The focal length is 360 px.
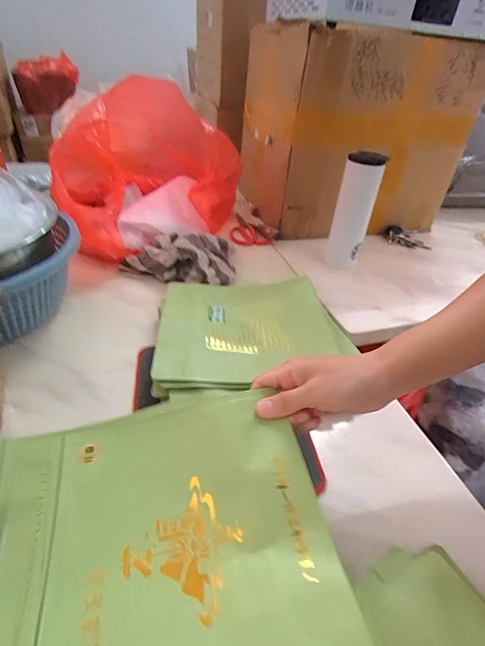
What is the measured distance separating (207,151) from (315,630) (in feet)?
3.18

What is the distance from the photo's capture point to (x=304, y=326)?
1.709 feet

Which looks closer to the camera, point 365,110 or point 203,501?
point 203,501

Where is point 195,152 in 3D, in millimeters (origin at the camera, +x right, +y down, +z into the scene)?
(-123, -443, 937)

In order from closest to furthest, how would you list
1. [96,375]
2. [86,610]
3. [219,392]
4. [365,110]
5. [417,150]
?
[86,610]
[219,392]
[96,375]
[365,110]
[417,150]

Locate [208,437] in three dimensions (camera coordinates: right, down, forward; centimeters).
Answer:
(-3.0, 10.0, 31.5)

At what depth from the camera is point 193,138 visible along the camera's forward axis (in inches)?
34.93

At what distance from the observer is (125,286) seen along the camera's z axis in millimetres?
653

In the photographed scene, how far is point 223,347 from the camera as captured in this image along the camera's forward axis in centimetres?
48.4

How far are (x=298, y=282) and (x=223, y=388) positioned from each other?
24.7cm

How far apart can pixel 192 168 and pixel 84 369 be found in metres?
0.70

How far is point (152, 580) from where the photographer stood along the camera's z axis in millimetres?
252

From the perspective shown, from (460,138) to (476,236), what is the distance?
0.27m

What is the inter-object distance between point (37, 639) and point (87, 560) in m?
0.05

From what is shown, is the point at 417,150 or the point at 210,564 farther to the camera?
the point at 417,150

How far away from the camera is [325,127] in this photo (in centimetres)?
69.7

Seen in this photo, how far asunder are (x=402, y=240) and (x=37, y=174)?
90.5cm

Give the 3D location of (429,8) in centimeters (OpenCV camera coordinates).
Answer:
(32.6, -54.9, 62.8)

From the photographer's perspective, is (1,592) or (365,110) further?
(365,110)

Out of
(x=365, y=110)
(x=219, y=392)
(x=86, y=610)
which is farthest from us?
(x=365, y=110)

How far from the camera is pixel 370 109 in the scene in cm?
70.0

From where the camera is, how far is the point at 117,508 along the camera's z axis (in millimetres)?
284

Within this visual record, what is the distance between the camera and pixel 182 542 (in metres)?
0.27
